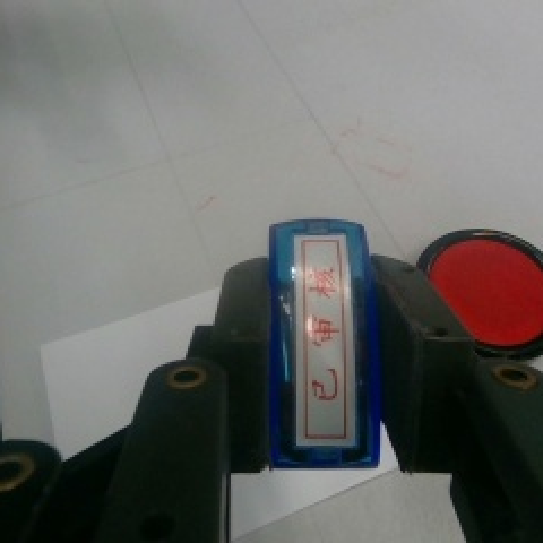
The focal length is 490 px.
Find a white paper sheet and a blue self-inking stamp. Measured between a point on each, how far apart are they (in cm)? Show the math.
White paper sheet: pixel (100, 360), depth ≈ 22.2 cm
Blue self-inking stamp: pixel (324, 345), depth ≈ 8.5 cm
Offset in the image plane ≈ 9.2 cm
Depth offset = 22.2 - 8.5 = 13.7 cm
Total distance = √(offset in the image plane² + depth offset²) = √(9.2² + 13.7²) = 16.5 cm
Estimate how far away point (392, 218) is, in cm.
26.1
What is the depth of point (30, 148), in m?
0.29
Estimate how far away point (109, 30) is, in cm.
35.4
